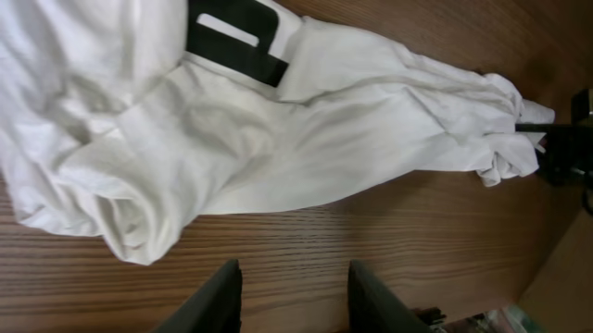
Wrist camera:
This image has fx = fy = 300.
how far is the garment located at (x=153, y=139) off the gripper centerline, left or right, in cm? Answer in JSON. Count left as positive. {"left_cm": 9.2}
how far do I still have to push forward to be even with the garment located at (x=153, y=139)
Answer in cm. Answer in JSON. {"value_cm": 11.1}
